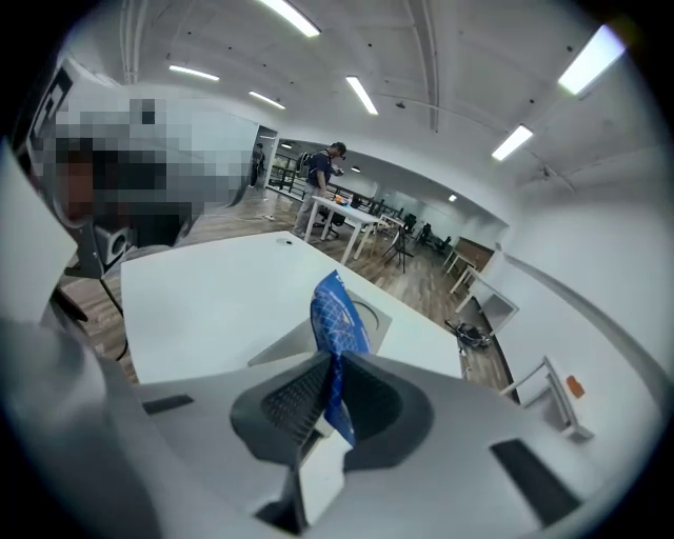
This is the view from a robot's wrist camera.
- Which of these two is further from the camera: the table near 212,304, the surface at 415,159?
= surface at 415,159
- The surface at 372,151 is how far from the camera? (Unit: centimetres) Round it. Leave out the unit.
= 362
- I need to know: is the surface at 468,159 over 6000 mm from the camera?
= Nope
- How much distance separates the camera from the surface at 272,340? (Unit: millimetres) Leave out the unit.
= 251
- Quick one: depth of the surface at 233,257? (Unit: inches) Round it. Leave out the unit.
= 15
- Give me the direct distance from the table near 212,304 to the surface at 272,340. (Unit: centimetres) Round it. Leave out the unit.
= 14
